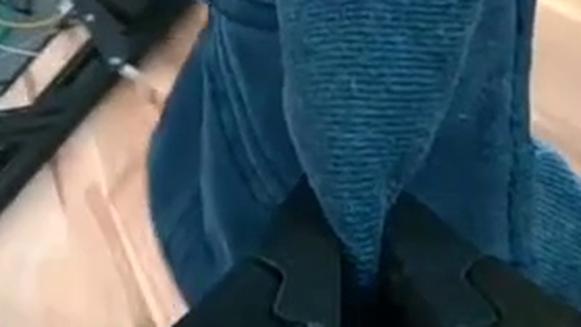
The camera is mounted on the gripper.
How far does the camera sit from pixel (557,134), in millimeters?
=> 339
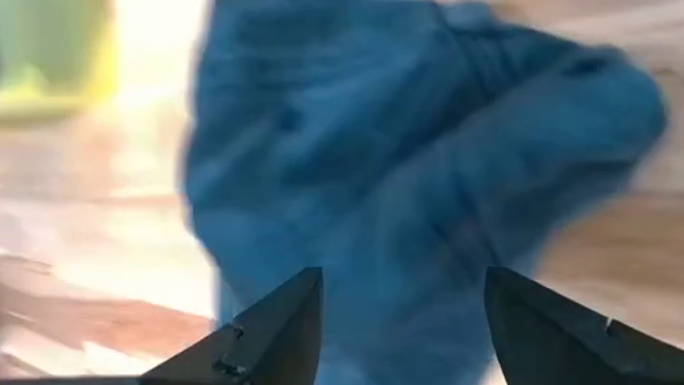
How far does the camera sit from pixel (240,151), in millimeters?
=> 181
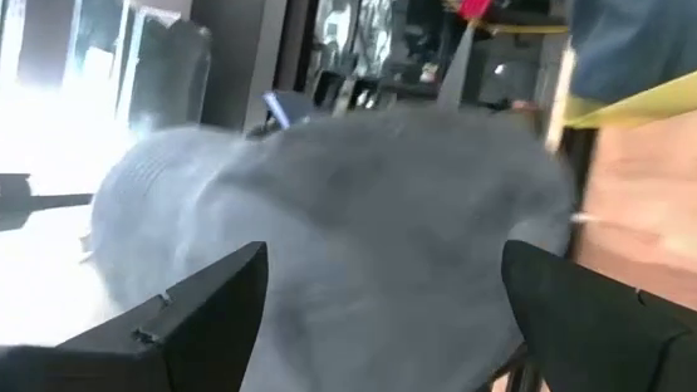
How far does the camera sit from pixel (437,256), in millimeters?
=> 159
